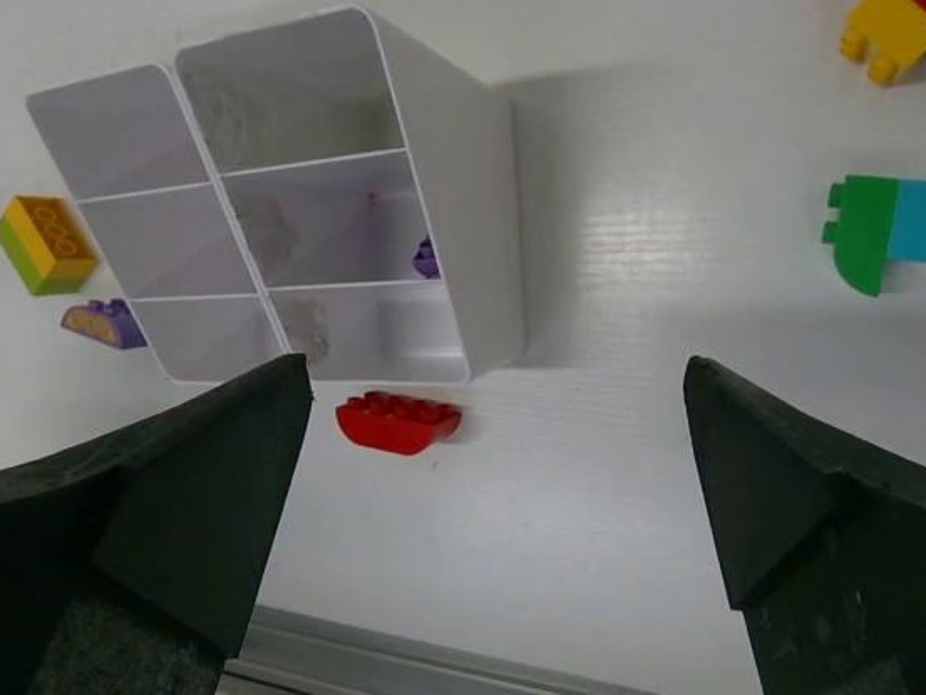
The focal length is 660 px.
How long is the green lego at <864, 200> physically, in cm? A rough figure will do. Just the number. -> 4
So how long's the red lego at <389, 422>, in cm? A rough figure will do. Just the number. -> 6
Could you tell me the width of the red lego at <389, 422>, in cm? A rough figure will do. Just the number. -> 3
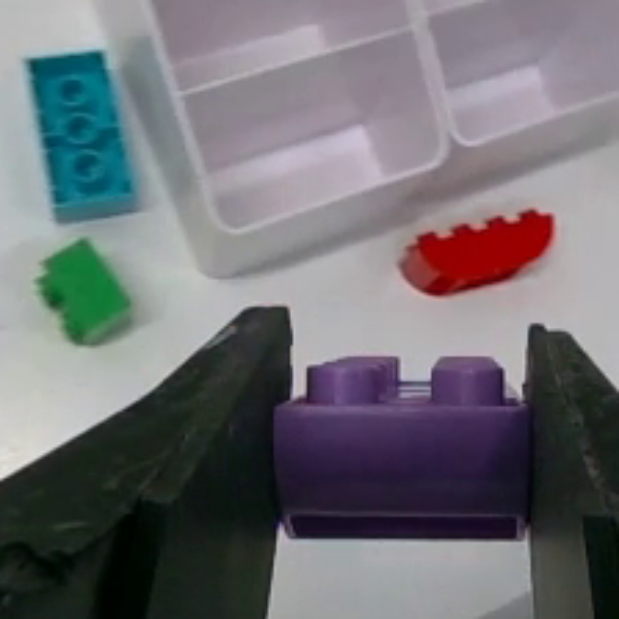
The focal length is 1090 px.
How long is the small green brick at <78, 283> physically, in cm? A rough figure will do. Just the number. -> 4
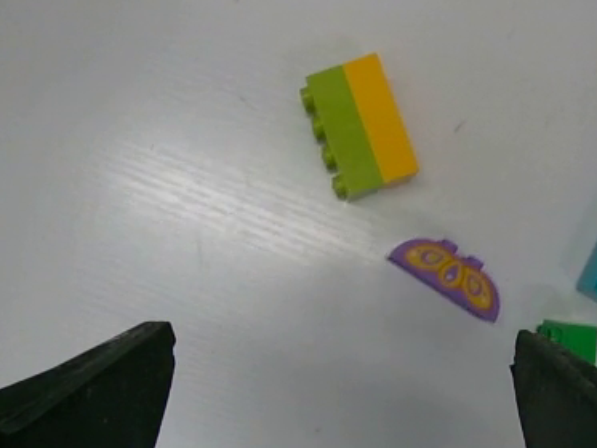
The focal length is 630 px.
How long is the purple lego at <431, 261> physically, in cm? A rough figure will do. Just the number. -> 6
